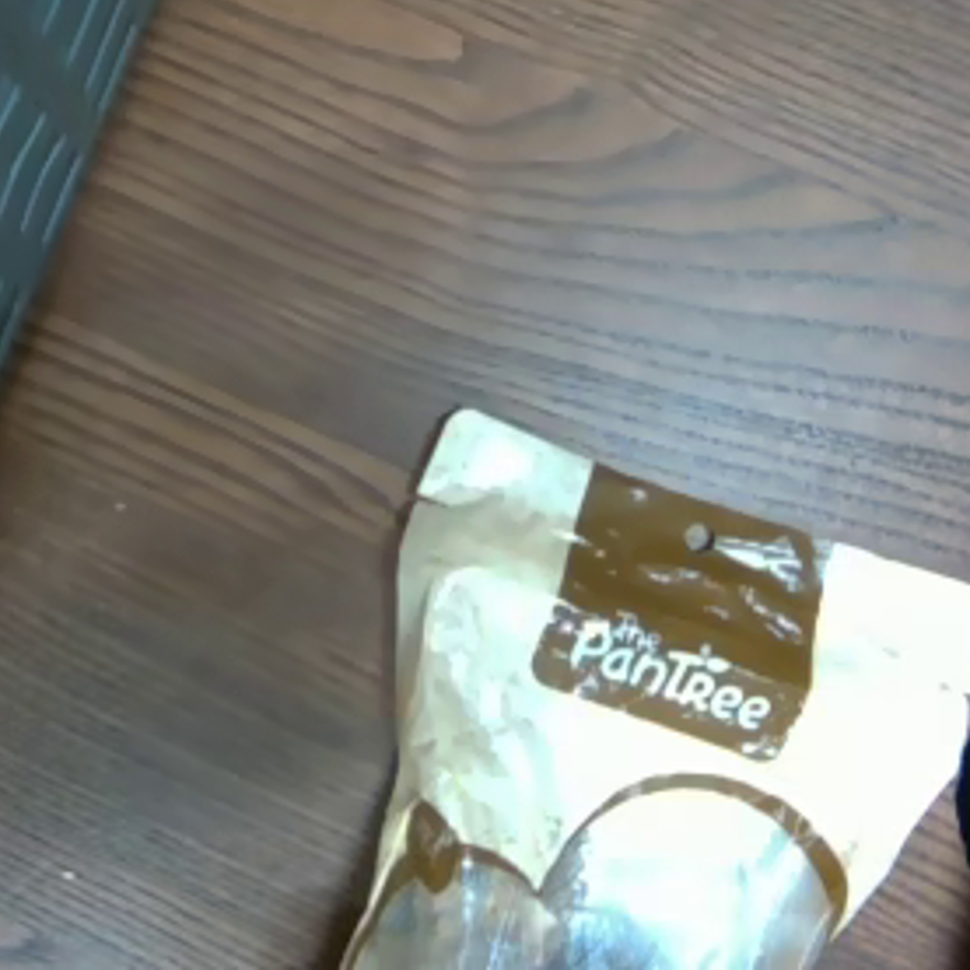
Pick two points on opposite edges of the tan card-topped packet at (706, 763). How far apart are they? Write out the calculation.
Actual size ≈ 14.3 cm
Endpoints: (396, 686), (919, 817)
Apparent size = √((919 − 396)² + (817 − 686)²) = 539 px
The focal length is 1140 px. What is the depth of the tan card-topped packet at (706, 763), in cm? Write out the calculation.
Distance = focal length × actual size / apparent size = 1140 × 14.3 / 539 = 30.2 cm
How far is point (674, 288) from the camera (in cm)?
32.4
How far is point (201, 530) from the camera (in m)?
0.326
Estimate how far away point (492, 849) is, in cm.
28.8
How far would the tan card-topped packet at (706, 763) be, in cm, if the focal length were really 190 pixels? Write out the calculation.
Distance = focal length × actual size / apparent size = 190 × 14.3 / 539 = 5.0 cm
